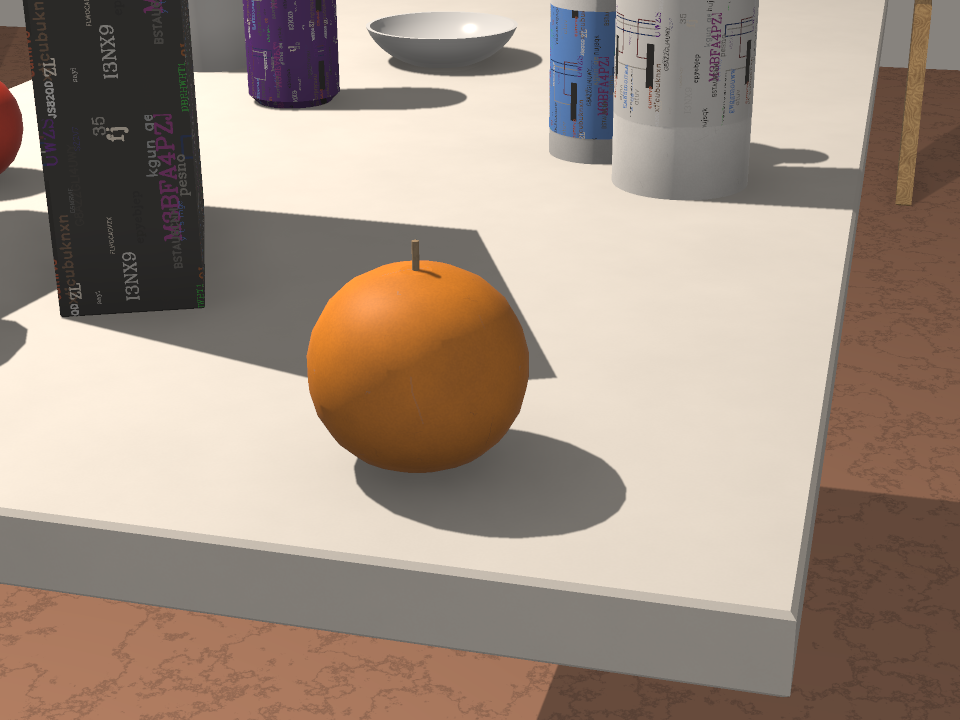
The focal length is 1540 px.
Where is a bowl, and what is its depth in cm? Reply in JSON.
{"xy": [442, 27], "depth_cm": 121.2}
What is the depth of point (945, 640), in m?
1.928
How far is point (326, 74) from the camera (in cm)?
103.1
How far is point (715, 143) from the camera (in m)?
0.822
